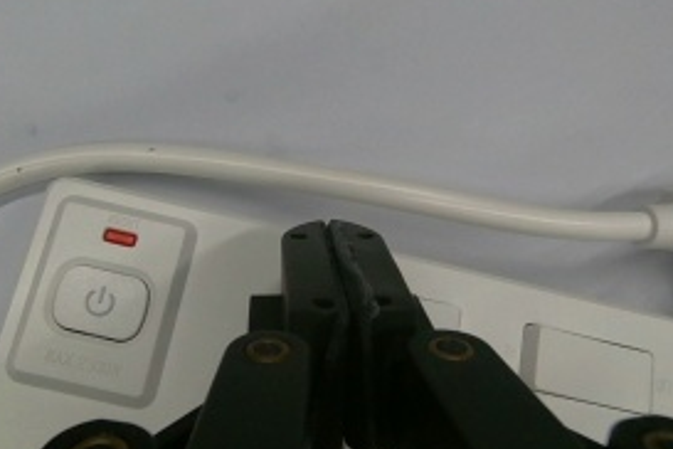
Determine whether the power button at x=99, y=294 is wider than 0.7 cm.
Yes.
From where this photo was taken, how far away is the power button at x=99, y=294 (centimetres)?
10.6 cm.
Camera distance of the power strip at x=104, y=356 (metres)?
0.104 m.
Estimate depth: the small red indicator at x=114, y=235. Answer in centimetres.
10.9 cm.
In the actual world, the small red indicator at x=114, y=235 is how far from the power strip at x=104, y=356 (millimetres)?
24 mm.
